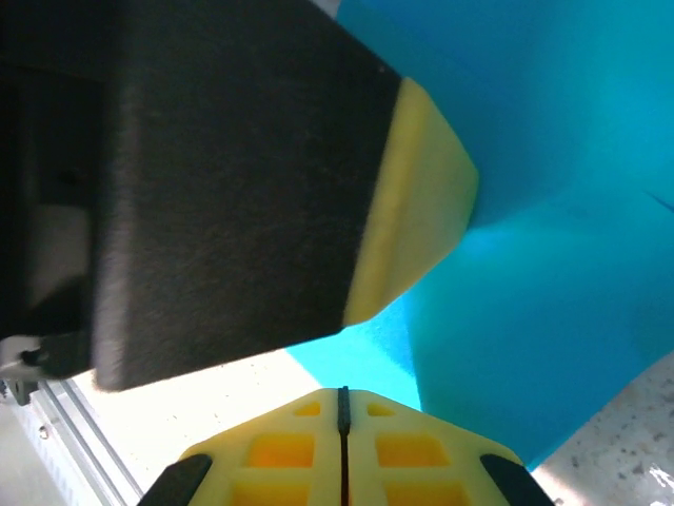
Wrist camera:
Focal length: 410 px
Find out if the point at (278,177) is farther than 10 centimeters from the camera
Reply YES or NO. NO.
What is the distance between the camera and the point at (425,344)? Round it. 10 centimeters.
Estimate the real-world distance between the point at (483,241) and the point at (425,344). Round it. 3 centimeters.
